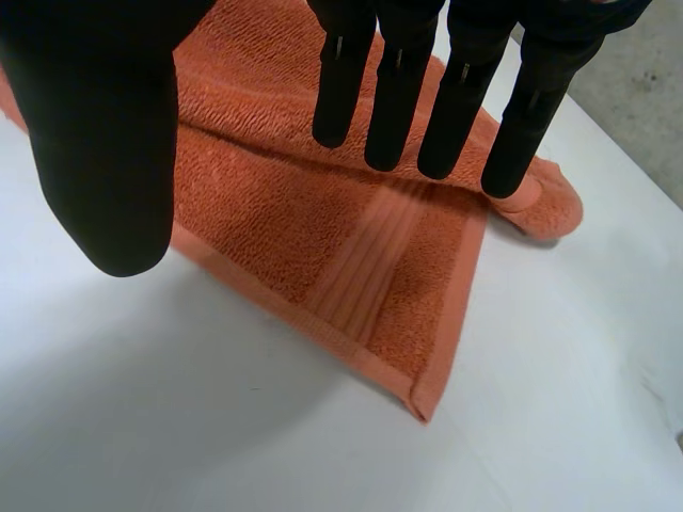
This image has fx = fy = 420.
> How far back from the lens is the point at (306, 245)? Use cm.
19.9 centimetres
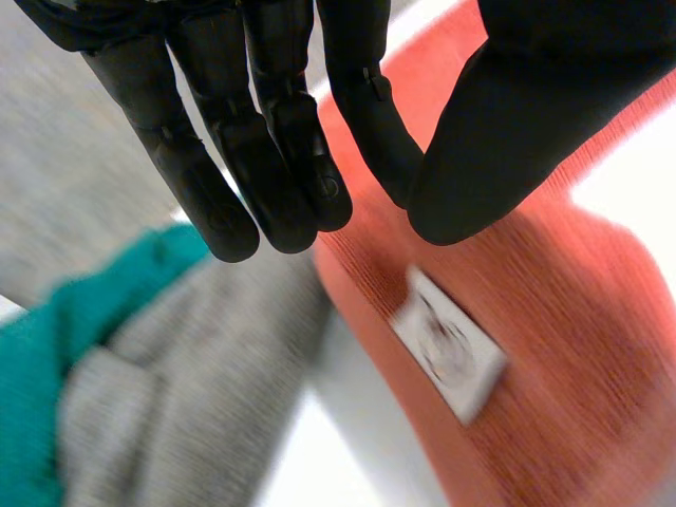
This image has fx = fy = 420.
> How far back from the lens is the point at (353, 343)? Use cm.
19.5 centimetres
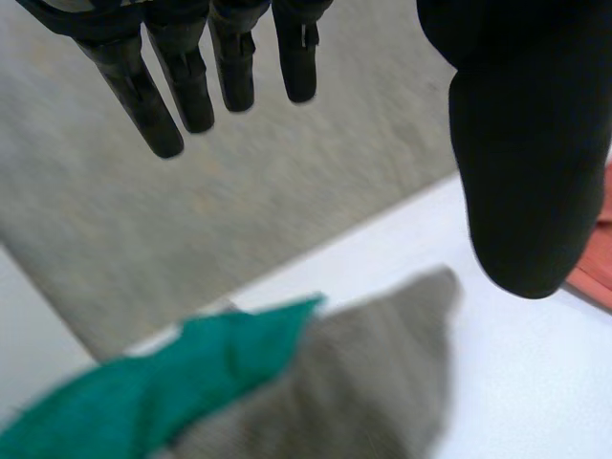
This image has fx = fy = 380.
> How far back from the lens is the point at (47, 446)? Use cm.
28.4 centimetres
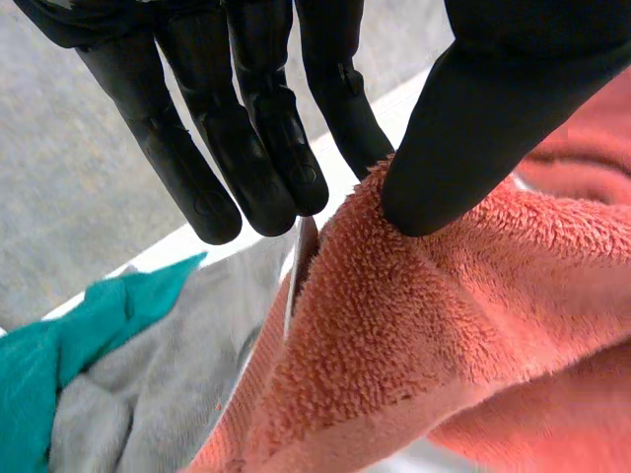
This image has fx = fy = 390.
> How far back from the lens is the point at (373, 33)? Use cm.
75.1 centimetres
